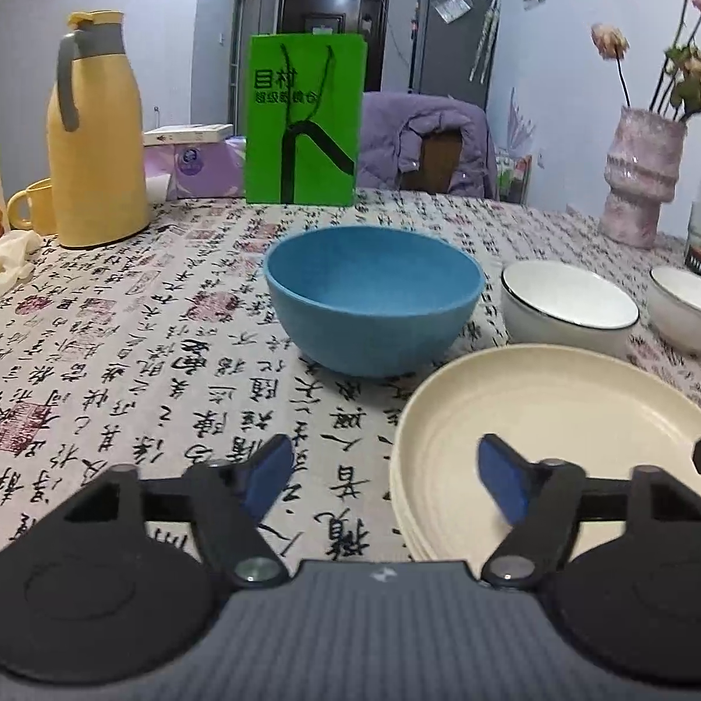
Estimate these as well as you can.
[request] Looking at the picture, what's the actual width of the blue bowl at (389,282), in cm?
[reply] 12.4 cm
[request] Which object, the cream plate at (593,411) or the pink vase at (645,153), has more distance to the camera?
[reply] the pink vase
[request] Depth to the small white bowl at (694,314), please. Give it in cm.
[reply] 33.2 cm
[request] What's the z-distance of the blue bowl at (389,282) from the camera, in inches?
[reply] 14.2 in
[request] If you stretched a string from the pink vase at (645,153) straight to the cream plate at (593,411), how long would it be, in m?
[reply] 0.562 m
